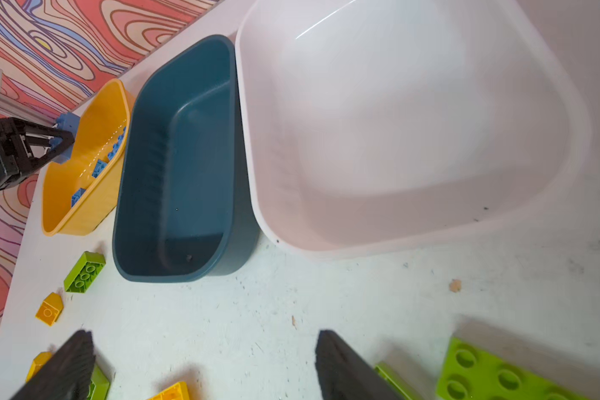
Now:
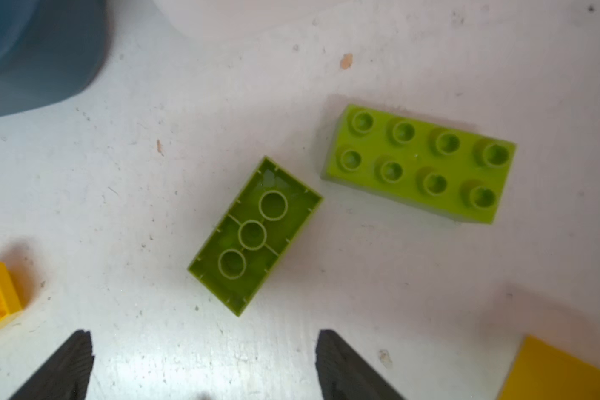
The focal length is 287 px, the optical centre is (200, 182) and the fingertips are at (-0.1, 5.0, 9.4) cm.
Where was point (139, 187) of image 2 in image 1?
[278, 350]
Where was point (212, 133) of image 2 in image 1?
[335, 320]
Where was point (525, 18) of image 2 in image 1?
out of view
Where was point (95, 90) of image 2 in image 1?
[248, 267]
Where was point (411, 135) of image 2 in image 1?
[517, 386]
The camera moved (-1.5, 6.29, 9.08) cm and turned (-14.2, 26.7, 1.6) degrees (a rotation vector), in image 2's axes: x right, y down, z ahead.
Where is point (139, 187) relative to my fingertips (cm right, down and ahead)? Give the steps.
In image 1: (278, 350)
Lens distortion: small, but non-square pixels can throw off triangulation
Depth ≈ 17.3 cm
Right of the camera = (x − centre x) × depth ÷ focal length = (139 − 200) × 17.3 ÷ 287 = -3.7 cm
Down from the camera = (y − centre y) × depth ÷ focal length = (187 − 182) × 17.3 ÷ 287 = 0.3 cm
From the fingertips = (right, down, depth) − fingertips = (-3.7, 0.3, 17.3) − (-0.1, 5.0, 9.4) = (-3.6, -4.7, 7.9) cm
Between the fingers? no
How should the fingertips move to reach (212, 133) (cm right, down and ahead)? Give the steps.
In image 1: (335, 320)
Lens distortion: small, but non-square pixels can throw off triangulation
Depth ≈ 16.4 cm
Right of the camera = (x − centre x) × depth ÷ focal length = (212 − 200) × 16.4 ÷ 287 = 0.7 cm
Down from the camera = (y − centre y) × depth ÷ focal length = (133 − 182) × 16.4 ÷ 287 = -2.8 cm
From the fingertips = (right, down, depth) − fingertips = (0.7, -2.8, 16.4) − (-0.1, 5.0, 9.4) = (0.8, -7.8, 7.0) cm
Between the fingers? no
